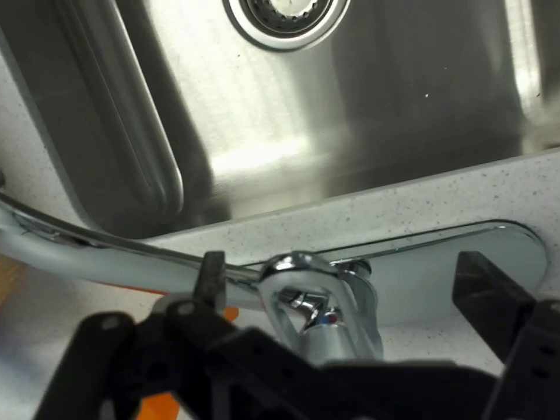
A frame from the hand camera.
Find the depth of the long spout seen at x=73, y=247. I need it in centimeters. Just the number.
18.3
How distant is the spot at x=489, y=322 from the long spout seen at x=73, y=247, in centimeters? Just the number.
16.4
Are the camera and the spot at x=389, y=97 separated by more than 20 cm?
yes
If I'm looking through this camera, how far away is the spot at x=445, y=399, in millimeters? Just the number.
88
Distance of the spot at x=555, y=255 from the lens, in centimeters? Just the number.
28.0
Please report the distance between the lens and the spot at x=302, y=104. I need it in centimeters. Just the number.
42.1
